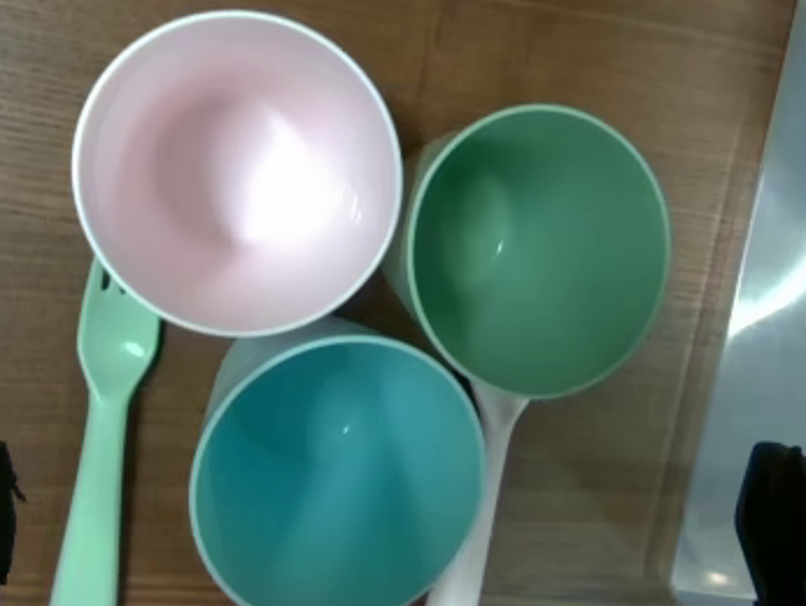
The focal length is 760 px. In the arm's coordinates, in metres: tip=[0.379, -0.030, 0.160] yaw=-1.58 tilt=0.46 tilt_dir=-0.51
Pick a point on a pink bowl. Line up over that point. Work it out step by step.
Pink bowl: at (236, 150)
Going straight down, the gripper lands at: (290, 329)
Error right in the image ≈ -0.009 m
Error up in the image ≈ 0.044 m
Image right, in the arm's axes = (cos(yaw), sin(yaw)) = (cos(-1.58), sin(-1.58)) = (-0.009, -1.000)
Image up, in the arm's axes = (-sin(yaw), cos(yaw)) = (1.000, -0.009)
Move = error right × image right + error up × image up = -0.009 × (-0.009, -1.000) + 0.044 × (1.000, -0.009) = (0.044, 0.009) m
New position = tip + move = (0.379, -0.030) + (0.044, 0.009) = (0.423, -0.021) m
Length of the move = √(0.044² + 0.009²) = 0.045 m
Lined up before moving (within 0.02 m)? 0.045 ≥ 0.02, so no
